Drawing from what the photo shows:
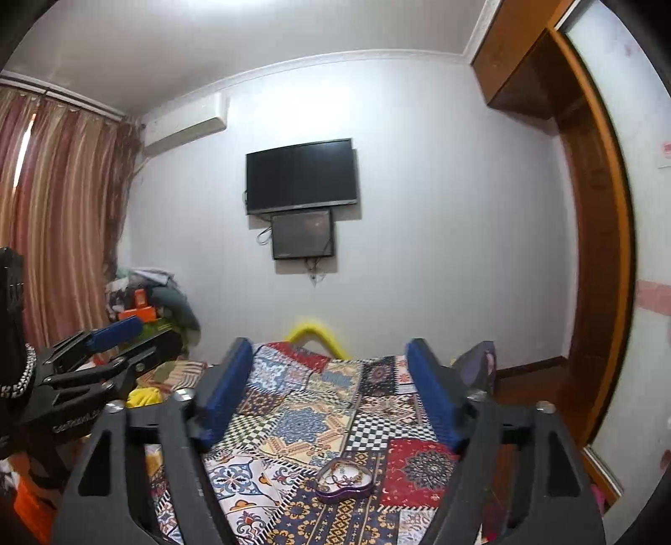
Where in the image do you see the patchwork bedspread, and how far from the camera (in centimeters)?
(302,424), 53.2 centimeters

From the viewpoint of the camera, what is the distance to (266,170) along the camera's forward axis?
5.127 feet

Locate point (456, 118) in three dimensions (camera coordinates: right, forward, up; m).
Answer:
(0.908, 1.396, 1.113)

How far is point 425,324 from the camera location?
157.6 cm

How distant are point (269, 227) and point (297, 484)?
1535mm

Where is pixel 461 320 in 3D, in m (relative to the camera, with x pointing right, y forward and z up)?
(0.892, 1.535, -0.288)

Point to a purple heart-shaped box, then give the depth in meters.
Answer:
(345, 480), 0.342 meters

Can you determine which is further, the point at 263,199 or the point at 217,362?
the point at 217,362

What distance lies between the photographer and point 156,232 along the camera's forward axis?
183.0 centimetres

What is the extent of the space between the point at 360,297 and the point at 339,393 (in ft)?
2.967

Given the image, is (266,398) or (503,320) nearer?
(266,398)

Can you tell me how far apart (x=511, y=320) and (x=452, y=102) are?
5.306 ft

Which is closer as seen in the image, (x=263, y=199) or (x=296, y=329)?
(x=263, y=199)

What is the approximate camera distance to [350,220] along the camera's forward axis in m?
1.588

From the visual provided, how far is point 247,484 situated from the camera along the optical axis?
0.324 m

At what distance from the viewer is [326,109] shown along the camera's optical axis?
1.533 metres

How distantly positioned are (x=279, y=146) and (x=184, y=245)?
1036 millimetres

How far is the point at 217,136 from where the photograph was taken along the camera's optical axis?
167.5cm

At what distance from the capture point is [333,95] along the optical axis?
1514mm
